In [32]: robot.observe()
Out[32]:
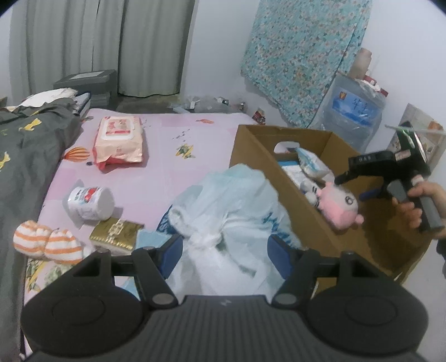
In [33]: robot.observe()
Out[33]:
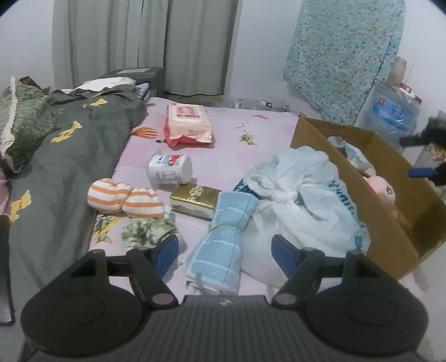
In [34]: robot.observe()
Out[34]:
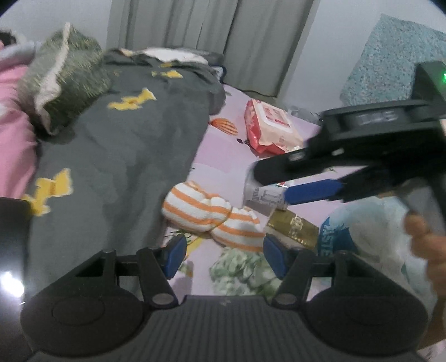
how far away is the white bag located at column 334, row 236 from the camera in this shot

The image puts the white bag located at column 334, row 236 at a depth of 10.9 inches.

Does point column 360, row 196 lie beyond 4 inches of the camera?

Yes

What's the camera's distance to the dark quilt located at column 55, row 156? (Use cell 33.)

From the look of it, the dark quilt located at column 55, row 156 is 11.1 inches from the camera.

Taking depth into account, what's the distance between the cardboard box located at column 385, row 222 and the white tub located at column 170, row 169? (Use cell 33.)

In the real scene, the cardboard box located at column 385, row 222 and the white tub located at column 170, row 169 are separated by 13.2 inches, point to point.

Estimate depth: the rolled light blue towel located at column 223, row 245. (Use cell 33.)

From the lens, the rolled light blue towel located at column 223, row 245 is about 9.4 inches away.

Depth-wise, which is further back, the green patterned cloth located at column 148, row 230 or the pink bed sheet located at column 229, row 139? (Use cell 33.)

Comparing the pink bed sheet located at column 229, row 139 and the green patterned cloth located at column 148, row 230, the more distant object is the pink bed sheet.

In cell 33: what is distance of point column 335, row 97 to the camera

The estimated depth of point column 335, row 97 from the camera is 50.8 inches.

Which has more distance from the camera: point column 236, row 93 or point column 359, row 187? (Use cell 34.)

Between point column 359, row 187 and point column 236, row 93, the one lying at greater depth is point column 236, row 93.

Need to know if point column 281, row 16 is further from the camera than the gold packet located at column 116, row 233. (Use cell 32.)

Yes

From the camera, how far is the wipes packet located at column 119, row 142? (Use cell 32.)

The camera is separated from the wipes packet located at column 119, row 142 by 15.3 inches.

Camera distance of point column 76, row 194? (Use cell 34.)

The distance from the camera to point column 76, row 194 is 6.7 inches.

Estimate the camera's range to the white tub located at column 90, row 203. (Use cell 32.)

The depth of the white tub located at column 90, row 203 is 9.8 inches.

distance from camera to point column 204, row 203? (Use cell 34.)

The estimated depth of point column 204, row 203 from the camera is 8.6 inches.

